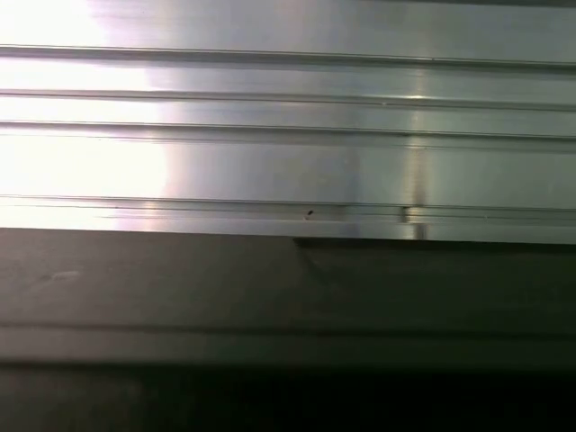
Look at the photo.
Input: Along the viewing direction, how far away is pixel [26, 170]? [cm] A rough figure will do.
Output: 21 cm.
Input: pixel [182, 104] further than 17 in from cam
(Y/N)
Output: N.
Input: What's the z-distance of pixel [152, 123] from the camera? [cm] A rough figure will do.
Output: 20 cm.
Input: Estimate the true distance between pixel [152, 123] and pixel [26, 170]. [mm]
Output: 83 mm.
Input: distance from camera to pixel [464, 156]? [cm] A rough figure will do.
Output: 22 cm.
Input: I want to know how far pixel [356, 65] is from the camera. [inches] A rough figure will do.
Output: 7 in.
